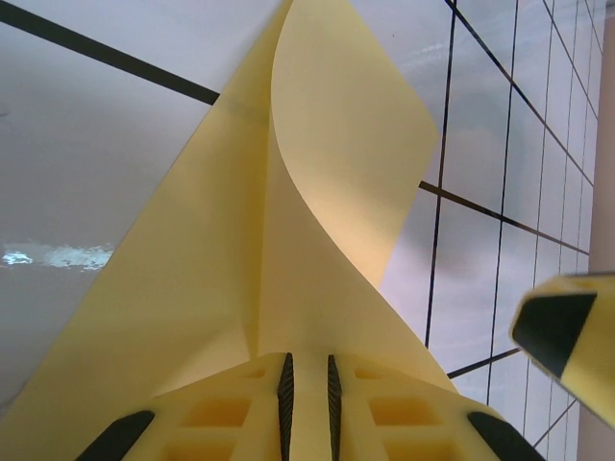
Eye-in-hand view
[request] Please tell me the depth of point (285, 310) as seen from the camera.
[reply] Roughly 0.113 metres from the viewpoint.
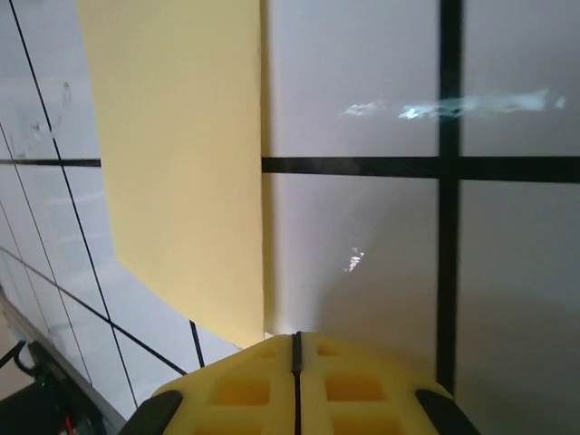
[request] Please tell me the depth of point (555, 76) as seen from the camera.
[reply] Roughly 0.050 metres from the viewpoint.
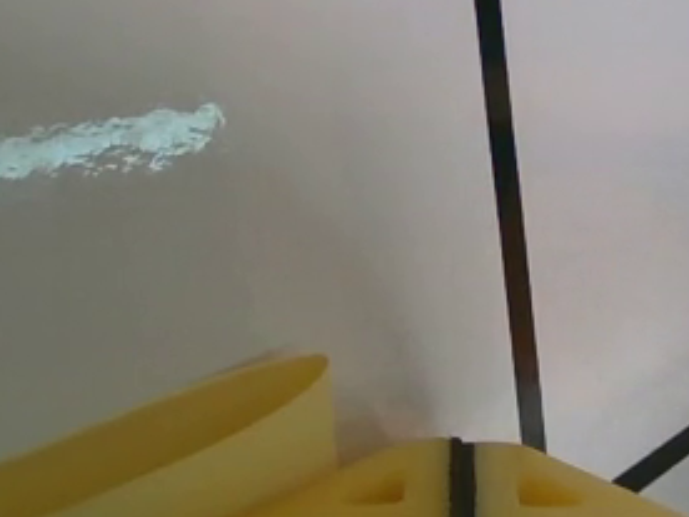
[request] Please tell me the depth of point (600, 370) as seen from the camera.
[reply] Roughly 0.118 metres from the viewpoint.
